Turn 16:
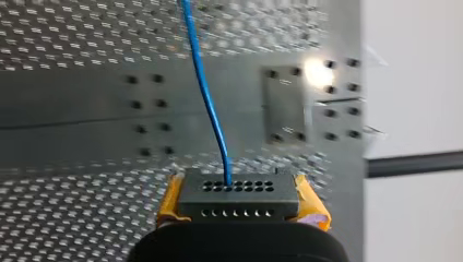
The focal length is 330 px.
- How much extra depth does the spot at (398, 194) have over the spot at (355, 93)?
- 7.1 cm
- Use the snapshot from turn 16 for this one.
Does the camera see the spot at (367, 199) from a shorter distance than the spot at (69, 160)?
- nope
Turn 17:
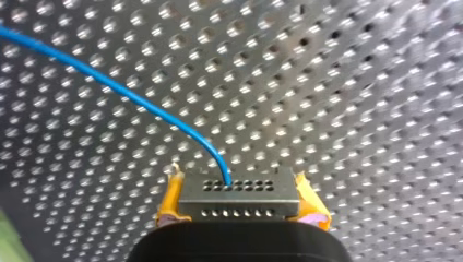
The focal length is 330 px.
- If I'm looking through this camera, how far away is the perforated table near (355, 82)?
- 22.4 cm
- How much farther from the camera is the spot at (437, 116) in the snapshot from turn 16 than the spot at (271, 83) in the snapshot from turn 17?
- 24.3 cm
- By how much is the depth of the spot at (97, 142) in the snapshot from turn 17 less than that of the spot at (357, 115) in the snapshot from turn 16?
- 15.2 cm
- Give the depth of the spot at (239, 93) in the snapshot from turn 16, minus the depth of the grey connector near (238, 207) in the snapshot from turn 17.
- 29.8 cm
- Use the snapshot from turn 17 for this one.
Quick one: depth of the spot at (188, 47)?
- 22.1 cm
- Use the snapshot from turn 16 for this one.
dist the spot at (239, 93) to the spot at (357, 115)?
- 15.4 cm
